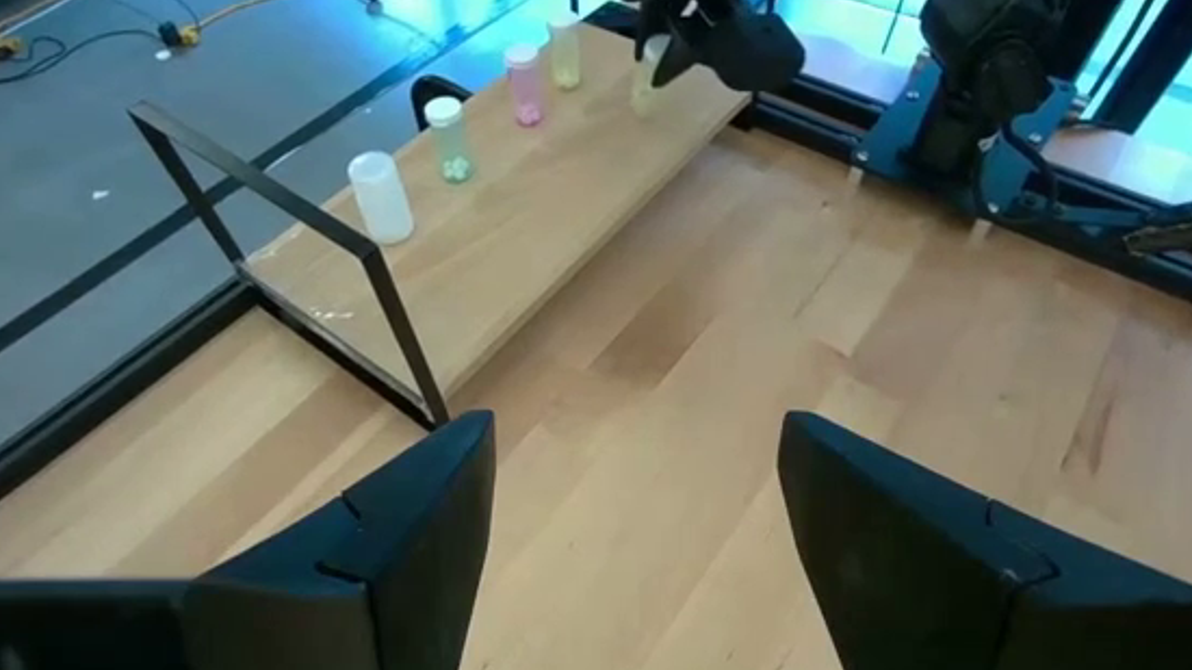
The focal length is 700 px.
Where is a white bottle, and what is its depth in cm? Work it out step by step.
Location: (380, 194)
Endpoints: (366, 152), (396, 243)
Apparent size = √((396 − 366)² + (243 − 152)²) = 96 px
Physical size ≈ 6.7 cm
Depth = focal length × physical size ÷ apparent size = 700 × 6.7 ÷ 96 = 48.9 cm
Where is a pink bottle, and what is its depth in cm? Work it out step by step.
Location: (525, 74)
Endpoints: (520, 44), (530, 126)
Apparent size = √((530 − 520)² + (126 − 44)²) = 83 px
Physical size ≈ 6.4 cm
Depth = focal length × physical size ÷ apparent size = 700 × 6.4 ÷ 83 = 54.0 cm
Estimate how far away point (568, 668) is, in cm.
37.3
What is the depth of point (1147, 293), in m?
0.511
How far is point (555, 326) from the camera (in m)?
0.514
